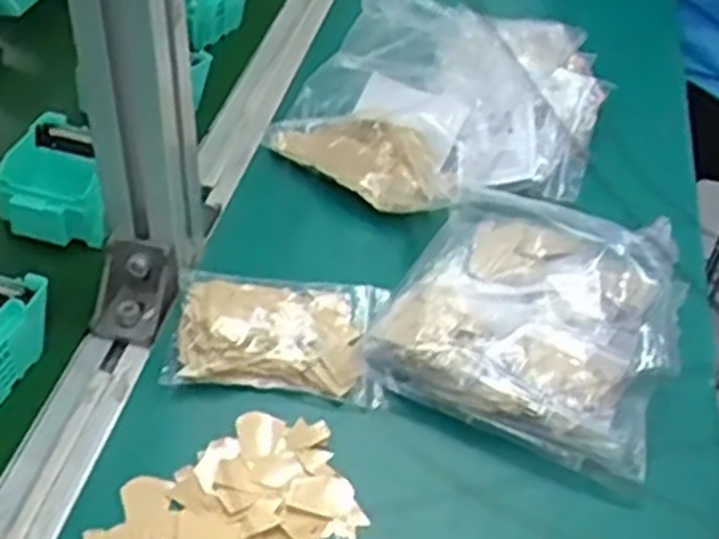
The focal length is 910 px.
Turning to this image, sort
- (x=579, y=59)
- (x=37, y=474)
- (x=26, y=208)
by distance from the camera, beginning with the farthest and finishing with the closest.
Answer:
(x=579, y=59) → (x=26, y=208) → (x=37, y=474)

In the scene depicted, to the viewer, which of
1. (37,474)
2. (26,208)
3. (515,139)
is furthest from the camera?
(515,139)

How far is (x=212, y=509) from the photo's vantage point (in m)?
0.418

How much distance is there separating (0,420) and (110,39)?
200 millimetres

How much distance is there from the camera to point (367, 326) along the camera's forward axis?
49.9 cm

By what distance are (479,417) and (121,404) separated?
7.16 inches

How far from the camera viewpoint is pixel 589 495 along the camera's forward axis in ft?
1.454

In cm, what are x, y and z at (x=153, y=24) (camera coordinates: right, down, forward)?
(-9.3, -11.1, 41.2)

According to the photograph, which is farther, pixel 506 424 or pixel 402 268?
pixel 402 268

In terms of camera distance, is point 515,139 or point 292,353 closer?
point 292,353

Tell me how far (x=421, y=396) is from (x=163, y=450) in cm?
13.2

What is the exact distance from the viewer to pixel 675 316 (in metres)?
0.492

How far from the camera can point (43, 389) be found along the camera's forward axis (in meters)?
0.476

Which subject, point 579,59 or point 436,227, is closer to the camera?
point 436,227

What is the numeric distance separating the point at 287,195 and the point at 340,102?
8.4 cm

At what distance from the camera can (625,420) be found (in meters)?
0.453

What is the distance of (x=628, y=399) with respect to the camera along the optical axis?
0.455 m

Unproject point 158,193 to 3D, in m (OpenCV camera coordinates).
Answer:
(-0.105, -0.040, 0.475)

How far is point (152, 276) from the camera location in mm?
507

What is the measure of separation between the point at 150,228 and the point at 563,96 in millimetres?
296

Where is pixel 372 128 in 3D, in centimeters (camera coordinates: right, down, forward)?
(0.8, -9.0, 58.0)

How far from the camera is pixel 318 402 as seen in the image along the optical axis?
0.468 metres

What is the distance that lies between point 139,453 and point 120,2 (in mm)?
212
